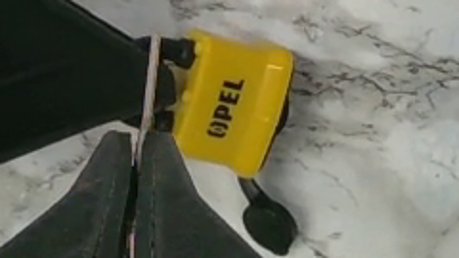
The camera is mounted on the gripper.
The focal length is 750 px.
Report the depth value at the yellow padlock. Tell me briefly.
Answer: Depth: 10.5 in.
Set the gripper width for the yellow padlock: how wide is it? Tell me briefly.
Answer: I'd estimate 1.5 in.
